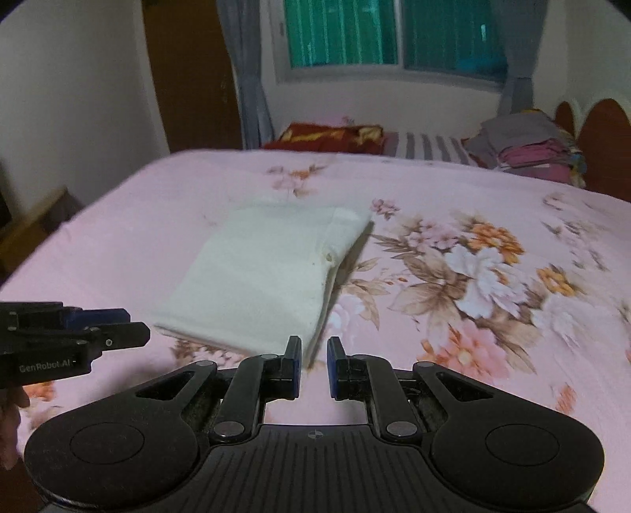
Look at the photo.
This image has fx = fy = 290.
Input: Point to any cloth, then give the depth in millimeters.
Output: (268,276), 295 mm
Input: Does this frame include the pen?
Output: No.
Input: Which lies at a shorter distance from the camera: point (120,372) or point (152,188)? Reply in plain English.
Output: Looks like point (120,372).
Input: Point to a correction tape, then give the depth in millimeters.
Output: This photo doesn't show any correction tape.
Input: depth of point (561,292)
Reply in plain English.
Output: Looks like 277 mm.
